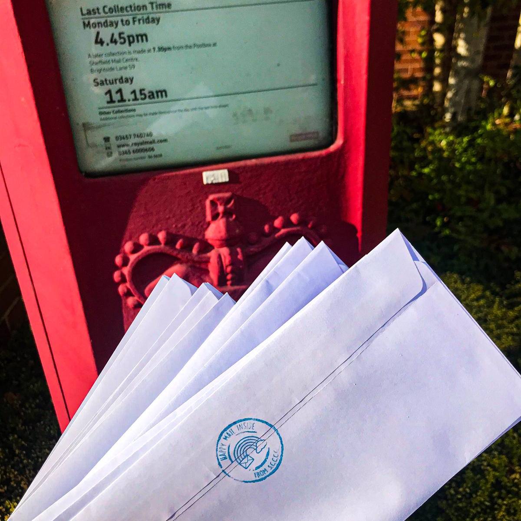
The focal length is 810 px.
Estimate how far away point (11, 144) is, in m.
0.481
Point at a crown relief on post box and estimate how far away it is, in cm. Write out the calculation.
Position in the image: (207, 252)
Opposite edges: (113, 276), (324, 225)
Apparent span = √((324 - 113)² + (276 - 225)²) = 217 px
Physical span ≈ 14.1 cm
Depth = focal length × physical span / apparent span = 810 × 14.1 / 217 = 52.6 cm
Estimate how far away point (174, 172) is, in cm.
50.0
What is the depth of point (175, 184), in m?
0.502
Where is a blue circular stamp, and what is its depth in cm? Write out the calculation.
Position in the image: (249, 450)
Opposite edges: (217, 456), (283, 443)
Apparent span = √((283 - 217)² + (456 - 443)²) = 67 px
Physical span ≈ 3.1 cm
Depth = focal length × physical span / apparent span = 810 × 3.1 / 67 = 37.5 cm
